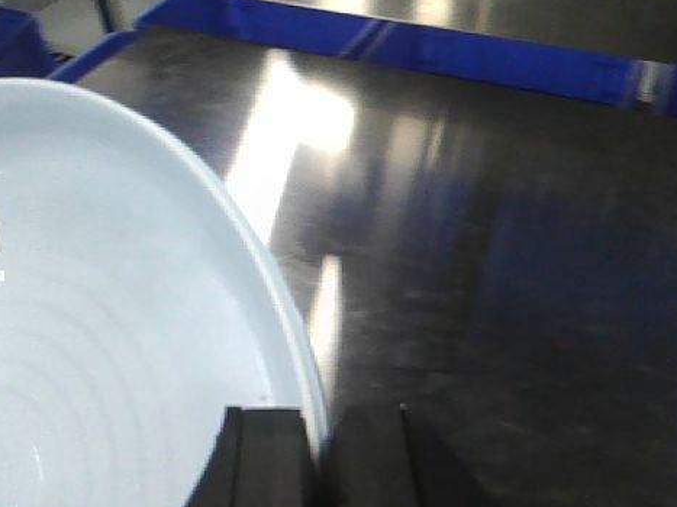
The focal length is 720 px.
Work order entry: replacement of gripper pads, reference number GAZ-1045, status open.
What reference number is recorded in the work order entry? GAZ-1045
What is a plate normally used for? A plate is normally used for holding or serving food.
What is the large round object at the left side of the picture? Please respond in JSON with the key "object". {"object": "plate"}
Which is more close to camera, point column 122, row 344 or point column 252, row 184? point column 122, row 344
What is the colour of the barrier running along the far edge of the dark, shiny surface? The barrier along the far edge is blue.
